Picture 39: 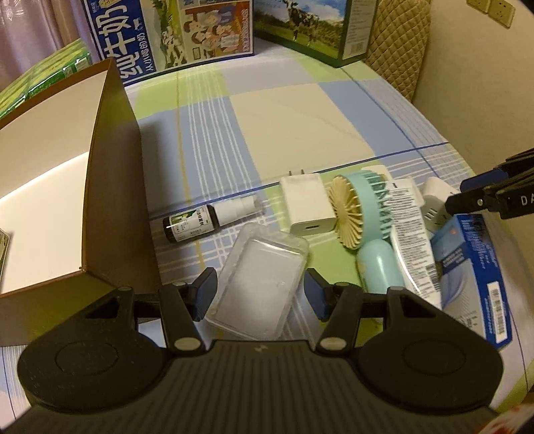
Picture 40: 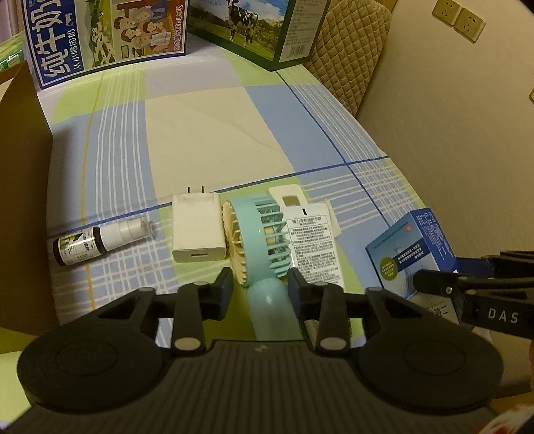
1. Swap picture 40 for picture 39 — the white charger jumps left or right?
Right
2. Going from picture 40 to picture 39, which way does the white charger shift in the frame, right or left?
Right
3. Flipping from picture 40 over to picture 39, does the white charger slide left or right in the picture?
Right
